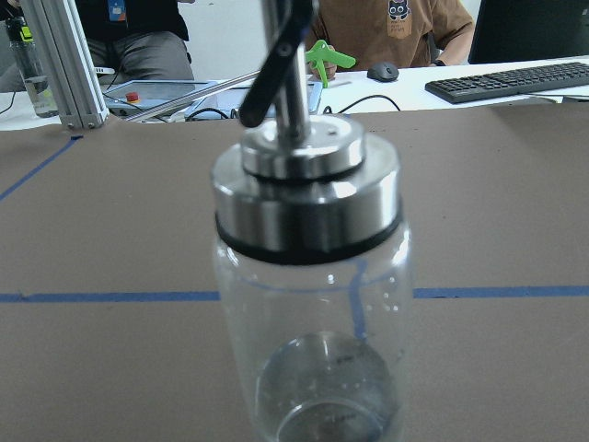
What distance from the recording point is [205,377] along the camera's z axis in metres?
0.26

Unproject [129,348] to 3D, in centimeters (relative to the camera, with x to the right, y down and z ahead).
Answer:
(-11.0, 8.5, 28.0)

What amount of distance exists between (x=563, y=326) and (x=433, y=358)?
0.09m

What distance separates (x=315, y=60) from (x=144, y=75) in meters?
0.66

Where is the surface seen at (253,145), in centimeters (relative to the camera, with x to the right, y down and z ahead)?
(-1.0, -1.8, 10.4)

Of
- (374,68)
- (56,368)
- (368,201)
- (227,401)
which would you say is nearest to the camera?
(368,201)

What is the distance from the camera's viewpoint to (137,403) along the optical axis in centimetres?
24.4

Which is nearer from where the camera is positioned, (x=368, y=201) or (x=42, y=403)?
(x=368, y=201)

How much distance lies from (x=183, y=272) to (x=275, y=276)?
0.25 metres

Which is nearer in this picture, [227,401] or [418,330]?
[227,401]

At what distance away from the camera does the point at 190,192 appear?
0.46 meters

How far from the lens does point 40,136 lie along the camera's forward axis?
0.65 m

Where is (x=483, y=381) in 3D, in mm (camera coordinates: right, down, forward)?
(106, 92, 240)

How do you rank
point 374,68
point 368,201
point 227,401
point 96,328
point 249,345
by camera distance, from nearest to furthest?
1. point 368,201
2. point 249,345
3. point 227,401
4. point 96,328
5. point 374,68

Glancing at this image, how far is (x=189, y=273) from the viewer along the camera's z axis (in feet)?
1.13

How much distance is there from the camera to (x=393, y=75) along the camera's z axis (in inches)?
45.35

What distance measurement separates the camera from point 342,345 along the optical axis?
127 millimetres

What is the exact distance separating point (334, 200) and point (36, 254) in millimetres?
375

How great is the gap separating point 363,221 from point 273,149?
0.03 metres

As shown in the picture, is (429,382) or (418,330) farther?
(418,330)

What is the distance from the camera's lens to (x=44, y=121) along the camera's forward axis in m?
1.08

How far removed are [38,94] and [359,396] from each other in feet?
3.99

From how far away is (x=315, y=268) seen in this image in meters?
0.11
